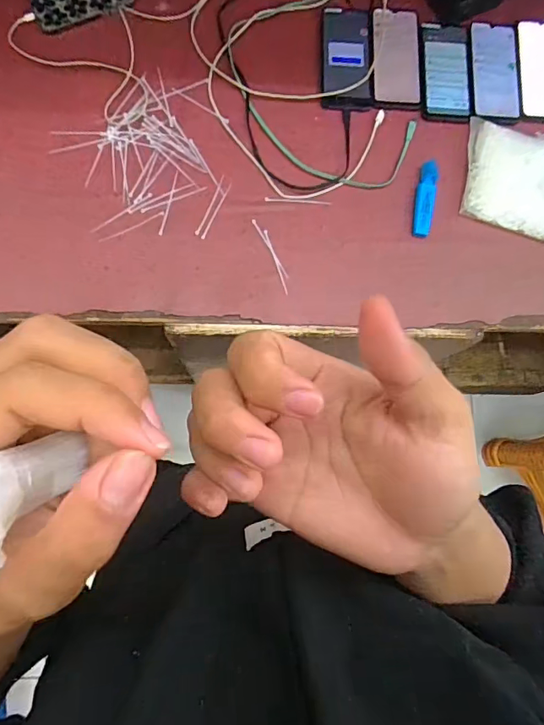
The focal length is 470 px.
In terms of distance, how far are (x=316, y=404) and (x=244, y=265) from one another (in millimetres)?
520

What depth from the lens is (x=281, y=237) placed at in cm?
65.9

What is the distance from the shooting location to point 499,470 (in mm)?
1343

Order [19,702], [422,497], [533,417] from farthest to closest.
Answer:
[533,417]
[19,702]
[422,497]

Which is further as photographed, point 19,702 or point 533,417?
point 533,417

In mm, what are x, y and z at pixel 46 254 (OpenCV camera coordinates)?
(-307, -146, 639)

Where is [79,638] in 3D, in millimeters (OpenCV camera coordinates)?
(-115, 165, 282)

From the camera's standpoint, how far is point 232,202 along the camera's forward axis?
658 mm

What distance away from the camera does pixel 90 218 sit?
64.6 cm

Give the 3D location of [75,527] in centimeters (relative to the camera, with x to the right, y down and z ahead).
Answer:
(-5.1, 4.3, 12.3)

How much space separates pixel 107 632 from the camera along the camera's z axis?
285 millimetres

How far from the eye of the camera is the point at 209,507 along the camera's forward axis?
0.593ft

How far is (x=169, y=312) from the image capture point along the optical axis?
63.4cm

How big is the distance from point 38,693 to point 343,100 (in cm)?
75.9

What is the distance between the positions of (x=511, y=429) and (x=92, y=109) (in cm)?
149.5

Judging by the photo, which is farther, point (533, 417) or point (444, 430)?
point (533, 417)

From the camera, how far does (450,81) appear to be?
2.347 feet

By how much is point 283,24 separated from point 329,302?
43.3 centimetres

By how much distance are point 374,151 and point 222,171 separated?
224 mm

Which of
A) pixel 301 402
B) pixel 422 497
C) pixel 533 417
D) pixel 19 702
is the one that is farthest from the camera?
pixel 533 417

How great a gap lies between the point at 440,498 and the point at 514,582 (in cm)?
14.4

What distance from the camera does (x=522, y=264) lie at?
69.0 cm

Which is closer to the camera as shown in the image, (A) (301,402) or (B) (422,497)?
(A) (301,402)
